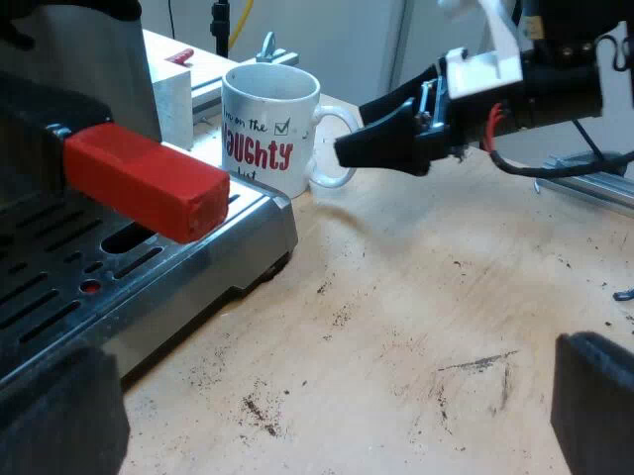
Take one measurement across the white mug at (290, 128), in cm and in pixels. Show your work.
Real size: about 11.5 cm
Endpoints: (290, 66), (290, 197)
Size in pixels = 197 - 66 = 131 px
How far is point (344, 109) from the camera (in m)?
0.495
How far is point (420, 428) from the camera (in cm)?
34.5
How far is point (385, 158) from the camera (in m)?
0.453
